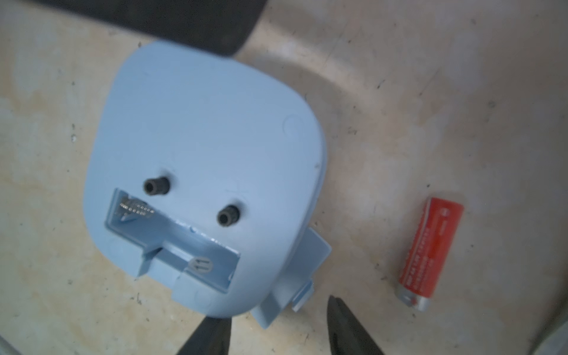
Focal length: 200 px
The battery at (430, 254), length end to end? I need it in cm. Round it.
5
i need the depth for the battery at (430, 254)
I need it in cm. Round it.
9
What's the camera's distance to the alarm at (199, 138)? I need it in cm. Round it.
7
